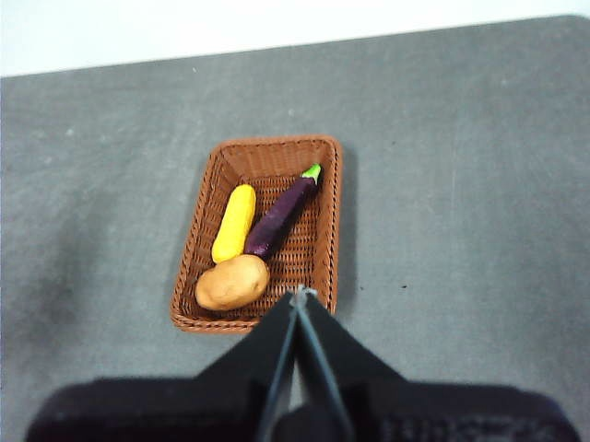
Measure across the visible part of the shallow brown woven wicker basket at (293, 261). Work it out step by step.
Real span ≈ 18.7 cm
Edge pixels: (189, 231), (337, 237)
Span in pixels = √((337 - 189)² + (237 - 231)²) = 148 px
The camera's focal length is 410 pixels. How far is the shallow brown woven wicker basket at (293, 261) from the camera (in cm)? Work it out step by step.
Depth = focal length · real span / span in pixels = 410 · 18.7 / 148 = 51.8 cm
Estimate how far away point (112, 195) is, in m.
0.662
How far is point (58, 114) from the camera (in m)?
0.793
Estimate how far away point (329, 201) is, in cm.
53.0
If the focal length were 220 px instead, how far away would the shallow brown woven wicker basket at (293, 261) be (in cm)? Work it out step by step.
Depth = focal length · real span / span in pixels = 220 · 18.7 / 148 = 27.8 cm
